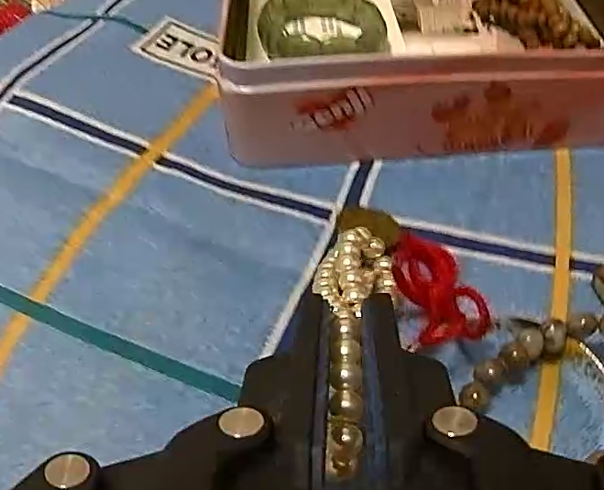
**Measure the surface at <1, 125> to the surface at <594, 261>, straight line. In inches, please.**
Somewhere around 9.4 in.

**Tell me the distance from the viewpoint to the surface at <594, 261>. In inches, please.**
Depth: 7.2 in.

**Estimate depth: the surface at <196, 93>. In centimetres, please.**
About 24.3 cm from the camera.

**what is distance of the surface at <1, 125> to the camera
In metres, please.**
0.210 m, roughly.

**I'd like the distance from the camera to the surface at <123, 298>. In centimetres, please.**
Roughly 17.0 cm from the viewpoint.

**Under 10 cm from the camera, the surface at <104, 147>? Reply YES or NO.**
NO

